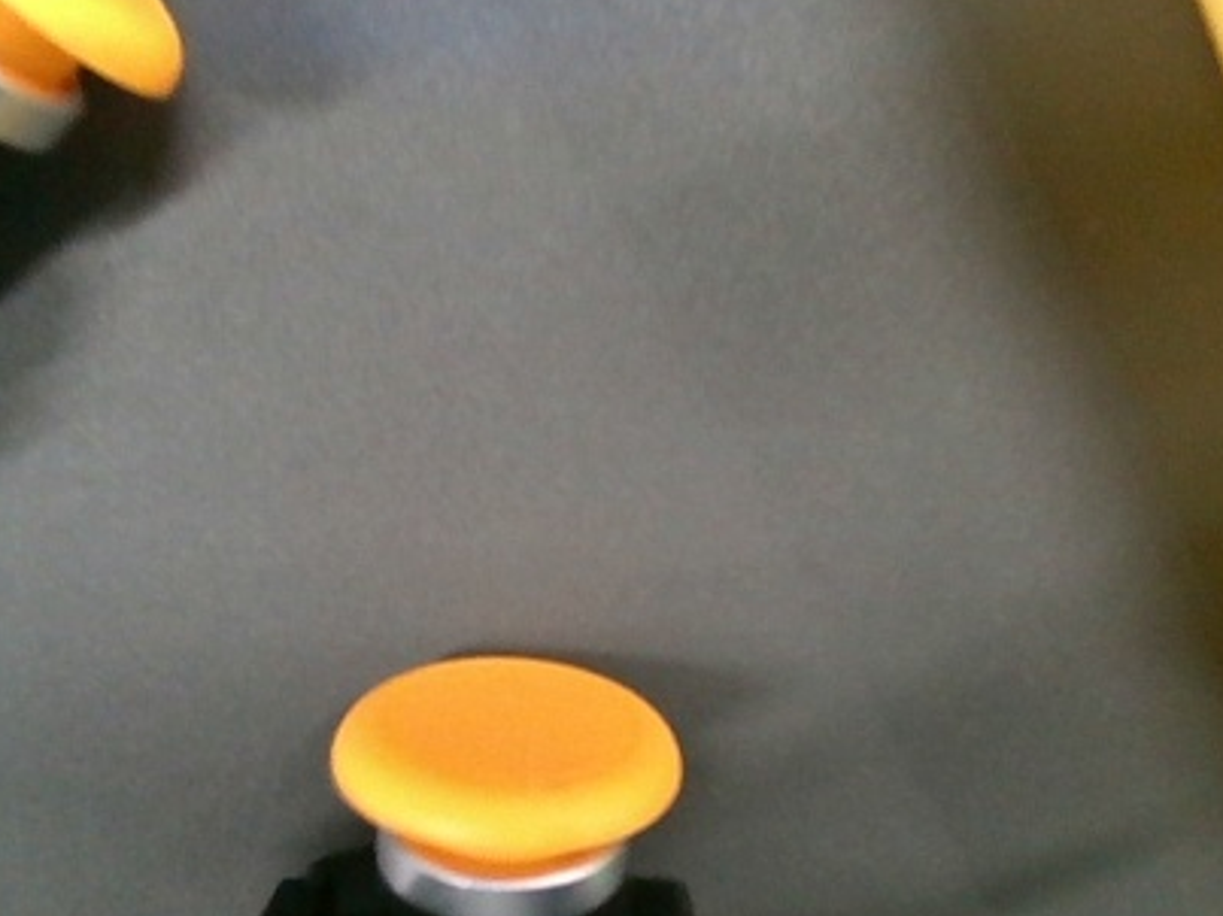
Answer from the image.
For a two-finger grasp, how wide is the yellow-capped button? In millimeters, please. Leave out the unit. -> 40
